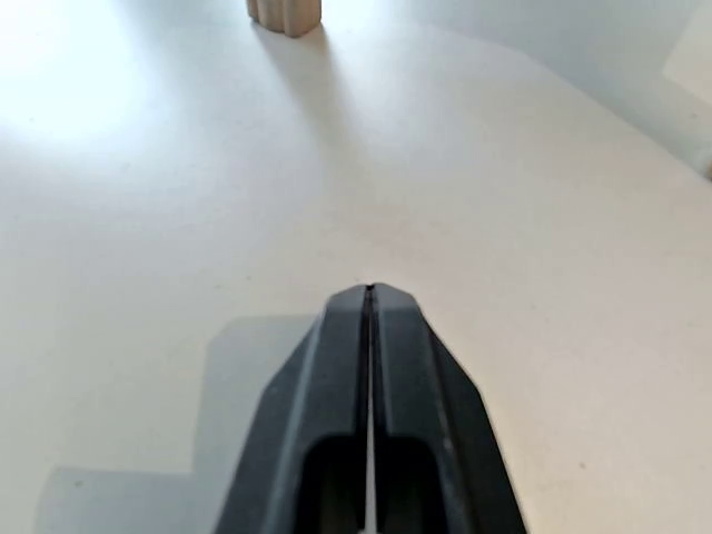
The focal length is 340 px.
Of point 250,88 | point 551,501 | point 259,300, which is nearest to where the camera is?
point 551,501

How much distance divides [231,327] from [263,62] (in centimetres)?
13.3

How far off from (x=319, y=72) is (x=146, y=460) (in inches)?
6.38

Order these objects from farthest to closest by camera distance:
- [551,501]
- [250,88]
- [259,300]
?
[250,88], [259,300], [551,501]

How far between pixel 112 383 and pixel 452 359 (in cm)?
9.2

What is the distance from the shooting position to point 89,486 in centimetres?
8.1

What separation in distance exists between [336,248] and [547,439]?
0.08 m

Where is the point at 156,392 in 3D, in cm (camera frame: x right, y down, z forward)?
(-5.6, 3.0, 9.2)

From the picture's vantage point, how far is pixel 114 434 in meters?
0.09

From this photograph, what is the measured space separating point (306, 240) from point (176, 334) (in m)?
0.05

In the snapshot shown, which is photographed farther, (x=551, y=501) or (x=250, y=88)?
(x=250, y=88)

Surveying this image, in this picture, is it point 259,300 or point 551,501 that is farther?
point 259,300

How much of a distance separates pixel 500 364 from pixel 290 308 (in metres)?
0.06

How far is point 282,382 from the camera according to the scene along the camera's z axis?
0.07m

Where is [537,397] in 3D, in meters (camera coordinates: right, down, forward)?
(0.047, 0.031, 0.091)

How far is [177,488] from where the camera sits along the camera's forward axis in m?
0.08

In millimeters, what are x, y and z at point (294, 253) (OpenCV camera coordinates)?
(-22, -10, 112)

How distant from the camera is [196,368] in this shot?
95mm

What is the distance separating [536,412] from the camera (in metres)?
0.09

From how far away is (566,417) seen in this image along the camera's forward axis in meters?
0.09

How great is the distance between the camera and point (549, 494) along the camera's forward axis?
3.15 inches

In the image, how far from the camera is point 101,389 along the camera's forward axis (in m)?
0.09

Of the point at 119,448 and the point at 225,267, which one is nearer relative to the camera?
the point at 119,448
